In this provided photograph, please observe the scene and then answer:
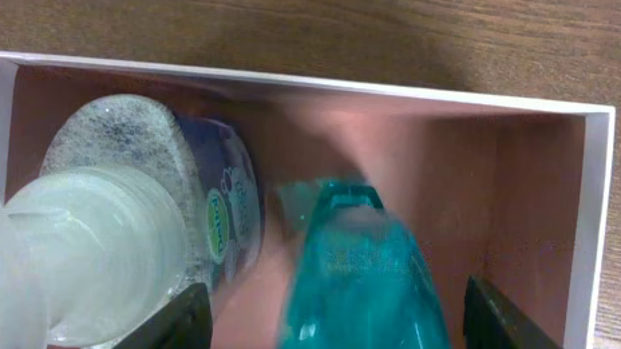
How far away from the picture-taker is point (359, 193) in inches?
8.42

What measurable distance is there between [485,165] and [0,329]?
0.201 m

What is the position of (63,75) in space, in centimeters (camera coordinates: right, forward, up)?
(-8.7, 15.3, 3.5)

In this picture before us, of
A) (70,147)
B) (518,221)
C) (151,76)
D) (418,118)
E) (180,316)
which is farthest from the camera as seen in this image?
(418,118)

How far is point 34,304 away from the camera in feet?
0.234

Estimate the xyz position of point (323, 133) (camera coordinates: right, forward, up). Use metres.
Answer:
(0.007, 0.220, 0.021)

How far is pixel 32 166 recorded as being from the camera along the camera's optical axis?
0.153 m

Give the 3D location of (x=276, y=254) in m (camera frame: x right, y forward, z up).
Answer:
(-0.017, 0.226, -0.041)

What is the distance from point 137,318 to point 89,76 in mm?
92

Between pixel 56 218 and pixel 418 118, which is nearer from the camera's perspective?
pixel 56 218

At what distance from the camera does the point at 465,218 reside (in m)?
0.217

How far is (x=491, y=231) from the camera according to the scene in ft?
0.710

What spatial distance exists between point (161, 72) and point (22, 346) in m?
0.091

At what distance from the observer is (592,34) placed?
0.684ft

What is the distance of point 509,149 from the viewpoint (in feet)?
0.658

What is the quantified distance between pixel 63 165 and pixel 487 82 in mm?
188

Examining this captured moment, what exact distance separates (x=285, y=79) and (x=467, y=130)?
116mm

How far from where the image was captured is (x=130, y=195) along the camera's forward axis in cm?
10.3

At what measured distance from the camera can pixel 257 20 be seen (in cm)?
22.0

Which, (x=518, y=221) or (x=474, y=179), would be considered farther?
(x=474, y=179)

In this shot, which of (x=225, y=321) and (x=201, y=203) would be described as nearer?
(x=201, y=203)

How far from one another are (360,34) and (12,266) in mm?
186

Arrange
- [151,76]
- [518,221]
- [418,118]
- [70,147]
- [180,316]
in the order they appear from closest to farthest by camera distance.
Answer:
[180,316] → [70,147] → [151,76] → [518,221] → [418,118]
